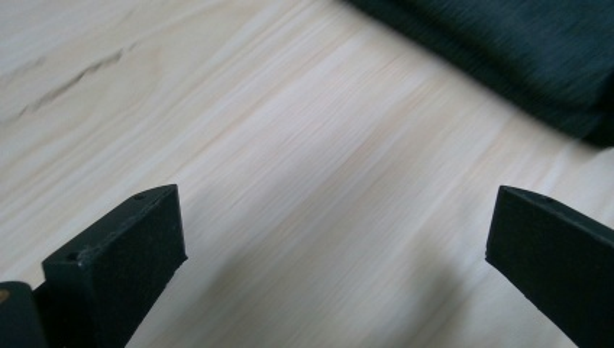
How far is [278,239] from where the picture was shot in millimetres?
116

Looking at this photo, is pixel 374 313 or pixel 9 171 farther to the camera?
pixel 9 171

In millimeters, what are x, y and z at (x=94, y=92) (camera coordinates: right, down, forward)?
(-99, -38, 146)

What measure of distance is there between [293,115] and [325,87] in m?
0.021

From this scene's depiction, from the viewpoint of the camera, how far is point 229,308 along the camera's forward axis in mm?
106

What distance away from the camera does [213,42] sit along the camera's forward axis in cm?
15.9

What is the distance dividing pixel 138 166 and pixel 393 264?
108 millimetres

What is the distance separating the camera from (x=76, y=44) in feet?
0.523

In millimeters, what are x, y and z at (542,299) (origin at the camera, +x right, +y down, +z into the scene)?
(56, 30, 74)

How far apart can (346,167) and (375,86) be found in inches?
1.77

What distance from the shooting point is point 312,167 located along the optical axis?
129 millimetres

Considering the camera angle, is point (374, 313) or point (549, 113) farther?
point (549, 113)

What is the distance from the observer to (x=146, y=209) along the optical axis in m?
0.072

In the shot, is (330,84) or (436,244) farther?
(330,84)

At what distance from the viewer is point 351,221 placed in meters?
0.119

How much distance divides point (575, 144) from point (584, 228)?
0.090 m

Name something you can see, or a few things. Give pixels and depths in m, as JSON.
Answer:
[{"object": "case", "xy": [522, 50], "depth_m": 0.139}]

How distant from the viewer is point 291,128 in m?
0.137
